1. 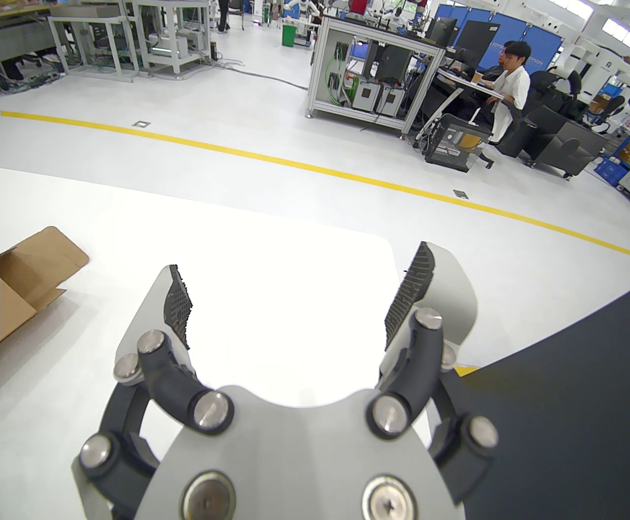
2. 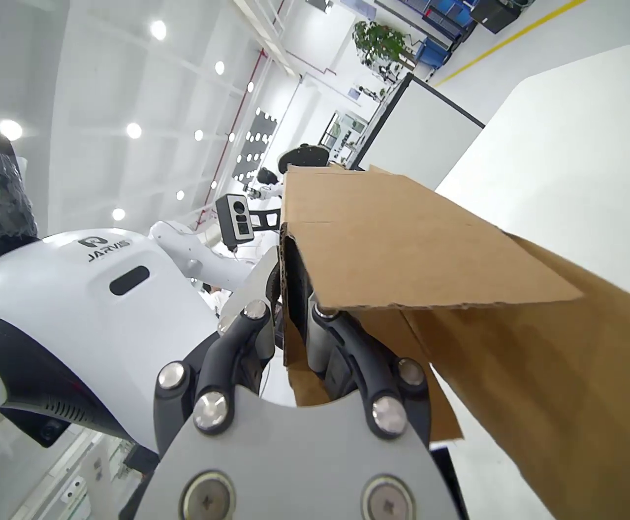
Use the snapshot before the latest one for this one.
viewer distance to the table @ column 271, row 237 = 0.44 metres
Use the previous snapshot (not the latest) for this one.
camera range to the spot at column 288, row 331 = 0.33 metres
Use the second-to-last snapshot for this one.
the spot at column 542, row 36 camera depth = 3.16 metres
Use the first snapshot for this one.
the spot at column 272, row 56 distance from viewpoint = 4.22 metres
